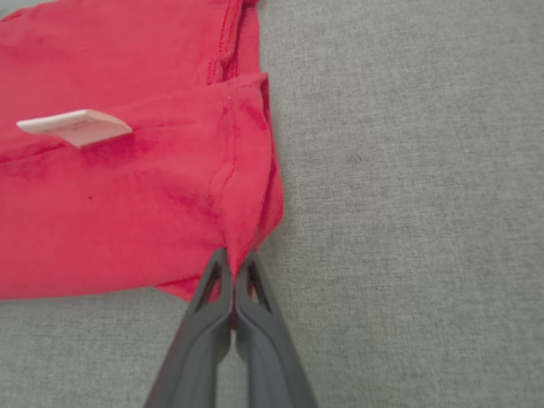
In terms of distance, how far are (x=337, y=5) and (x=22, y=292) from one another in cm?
21.9

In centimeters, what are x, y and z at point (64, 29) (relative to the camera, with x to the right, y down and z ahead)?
(-13.8, -11.6, 22.7)

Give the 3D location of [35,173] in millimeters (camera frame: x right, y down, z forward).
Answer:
(-119, -16, 165)

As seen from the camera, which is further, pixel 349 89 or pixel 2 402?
pixel 349 89

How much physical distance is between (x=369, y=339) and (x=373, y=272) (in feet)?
0.078

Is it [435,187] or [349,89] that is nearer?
[435,187]

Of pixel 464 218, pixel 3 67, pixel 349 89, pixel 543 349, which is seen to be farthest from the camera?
pixel 3 67

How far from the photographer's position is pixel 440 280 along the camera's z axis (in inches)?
4.90

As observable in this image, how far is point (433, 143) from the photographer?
151mm

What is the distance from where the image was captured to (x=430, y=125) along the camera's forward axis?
0.156m

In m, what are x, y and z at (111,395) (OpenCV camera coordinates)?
(-0.059, 0.071, 0.118)

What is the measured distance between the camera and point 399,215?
5.43 inches

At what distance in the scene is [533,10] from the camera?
7.36 inches

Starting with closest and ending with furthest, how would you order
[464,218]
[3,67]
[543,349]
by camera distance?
[543,349] → [464,218] → [3,67]

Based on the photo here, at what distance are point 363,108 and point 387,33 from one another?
5.2 cm

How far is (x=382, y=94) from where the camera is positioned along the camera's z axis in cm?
16.7

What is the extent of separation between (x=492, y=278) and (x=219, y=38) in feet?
0.570

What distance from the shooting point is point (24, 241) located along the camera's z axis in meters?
0.150

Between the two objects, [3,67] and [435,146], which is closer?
[435,146]

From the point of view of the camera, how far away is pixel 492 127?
0.152 metres

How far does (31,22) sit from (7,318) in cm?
21.1

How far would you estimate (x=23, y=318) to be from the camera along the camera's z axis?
5.35 inches
